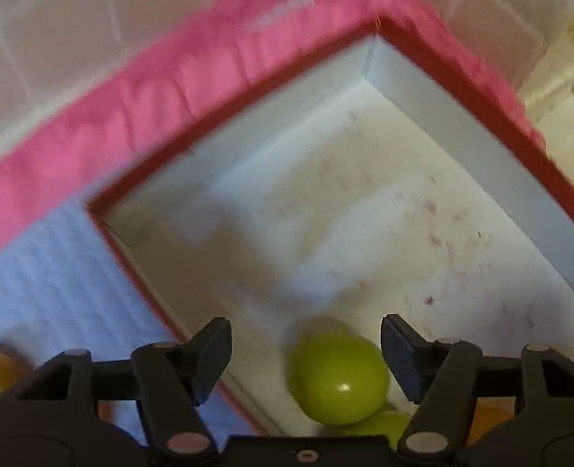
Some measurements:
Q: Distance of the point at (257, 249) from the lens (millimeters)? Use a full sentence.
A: The depth of the point at (257, 249) is 246 mm.
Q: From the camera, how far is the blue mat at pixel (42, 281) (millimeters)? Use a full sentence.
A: The distance between the lens and the blue mat at pixel (42, 281) is 222 mm.
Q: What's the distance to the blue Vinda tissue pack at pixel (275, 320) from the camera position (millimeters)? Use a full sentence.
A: I'd need a view that shows the blue Vinda tissue pack, and this one doesn't.
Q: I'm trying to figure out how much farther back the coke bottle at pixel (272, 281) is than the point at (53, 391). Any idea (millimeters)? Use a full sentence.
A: I don't see any coke bottle in this image.
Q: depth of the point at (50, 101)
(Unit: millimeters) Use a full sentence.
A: Seen from the camera, the point at (50, 101) lies at a depth of 239 mm.
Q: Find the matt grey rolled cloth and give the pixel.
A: This photo doesn't show any matt grey rolled cloth.
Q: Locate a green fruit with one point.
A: (339, 378)
